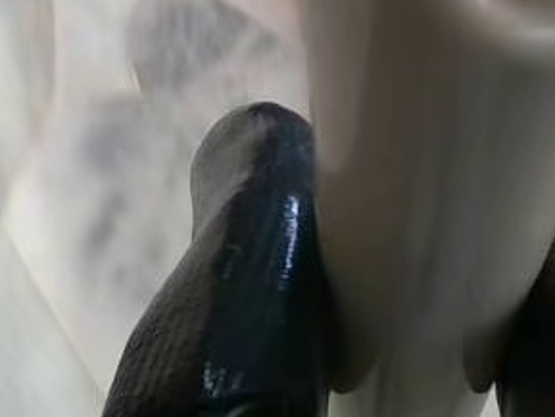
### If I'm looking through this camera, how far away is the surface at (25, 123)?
76.2 centimeters

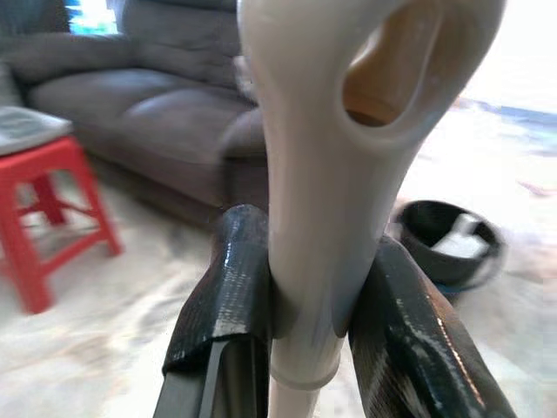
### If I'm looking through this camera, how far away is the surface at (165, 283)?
103.3 centimeters

